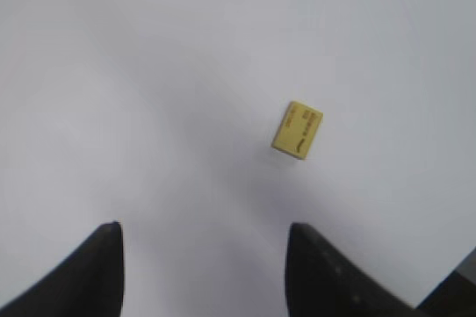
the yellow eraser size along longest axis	1.3 inches
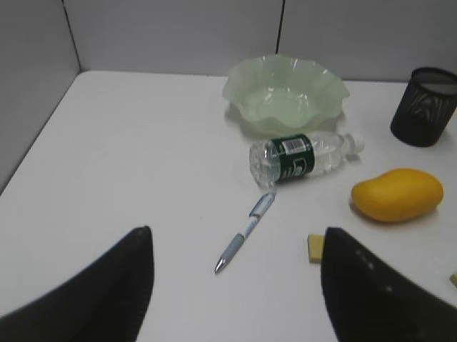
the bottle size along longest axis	6.9 inches
